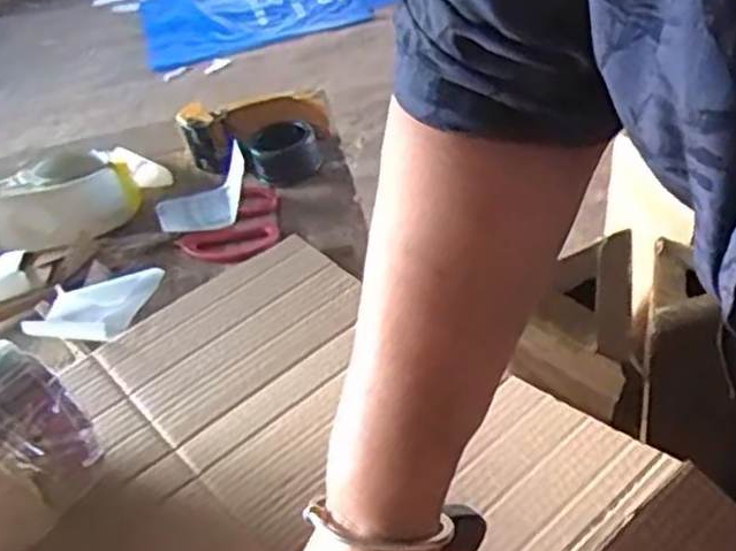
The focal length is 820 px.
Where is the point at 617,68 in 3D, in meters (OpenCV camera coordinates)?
(0.085, -0.070, 0.271)

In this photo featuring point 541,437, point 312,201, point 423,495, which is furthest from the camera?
point 312,201

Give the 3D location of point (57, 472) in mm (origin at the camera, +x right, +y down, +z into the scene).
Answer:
(-200, 128, 554)

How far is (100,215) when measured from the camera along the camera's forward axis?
2.893 feet

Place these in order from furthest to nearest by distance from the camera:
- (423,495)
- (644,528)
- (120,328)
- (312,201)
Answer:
1. (312,201)
2. (120,328)
3. (644,528)
4. (423,495)

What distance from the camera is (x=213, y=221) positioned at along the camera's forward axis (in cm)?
85.8

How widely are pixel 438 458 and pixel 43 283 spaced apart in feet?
1.97

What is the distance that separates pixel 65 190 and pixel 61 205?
1.6cm

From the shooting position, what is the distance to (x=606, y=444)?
1.754ft

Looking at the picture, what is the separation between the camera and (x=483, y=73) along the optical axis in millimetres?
335

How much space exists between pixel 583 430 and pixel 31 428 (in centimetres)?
35.9

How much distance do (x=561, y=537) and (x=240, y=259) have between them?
445mm

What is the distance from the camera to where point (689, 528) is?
473 millimetres

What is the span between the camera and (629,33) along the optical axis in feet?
0.84

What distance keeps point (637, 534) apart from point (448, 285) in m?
0.23

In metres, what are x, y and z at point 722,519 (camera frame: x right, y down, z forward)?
(0.212, 0.146, 0.473)

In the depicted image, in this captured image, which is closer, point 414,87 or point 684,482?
point 414,87

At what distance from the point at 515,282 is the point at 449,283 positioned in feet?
0.12

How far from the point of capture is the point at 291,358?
69.4cm

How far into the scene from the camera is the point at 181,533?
0.58 m

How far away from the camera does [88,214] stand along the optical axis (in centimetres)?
87.2

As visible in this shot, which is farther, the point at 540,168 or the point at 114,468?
the point at 114,468

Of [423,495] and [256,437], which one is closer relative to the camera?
[423,495]
